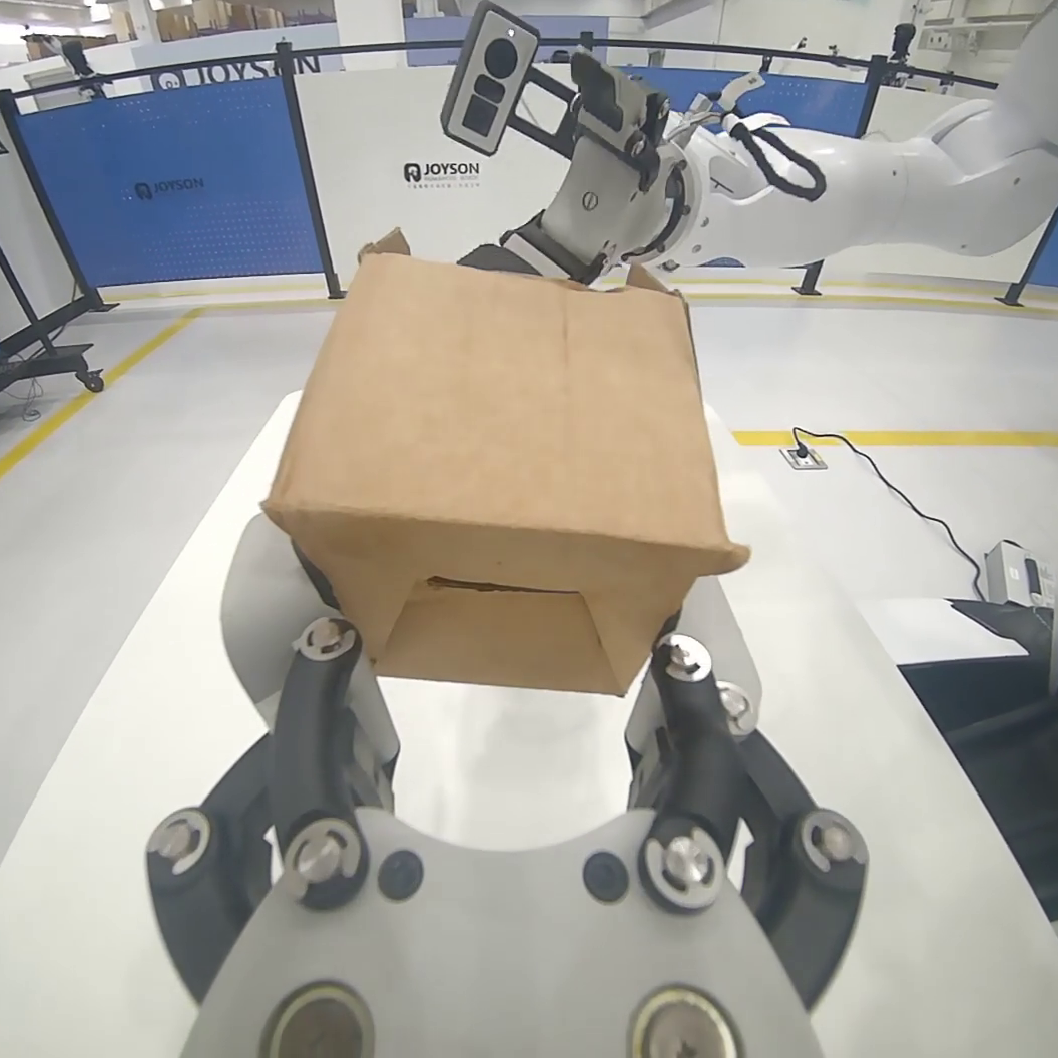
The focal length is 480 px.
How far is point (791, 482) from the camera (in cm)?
153.3
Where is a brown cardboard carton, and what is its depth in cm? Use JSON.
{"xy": [495, 475], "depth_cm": 8.2}
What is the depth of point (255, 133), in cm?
232.3
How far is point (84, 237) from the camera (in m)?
2.611
